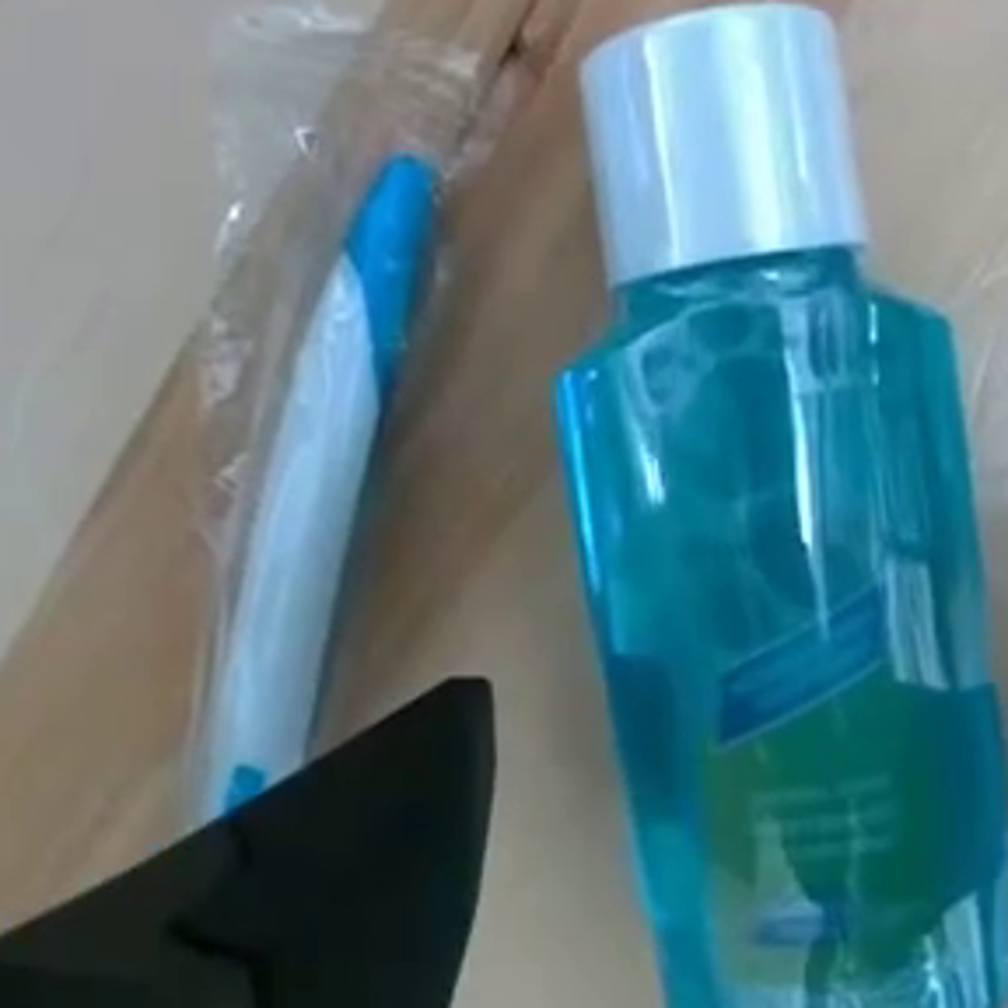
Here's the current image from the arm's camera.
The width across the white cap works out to 21 millimeters.
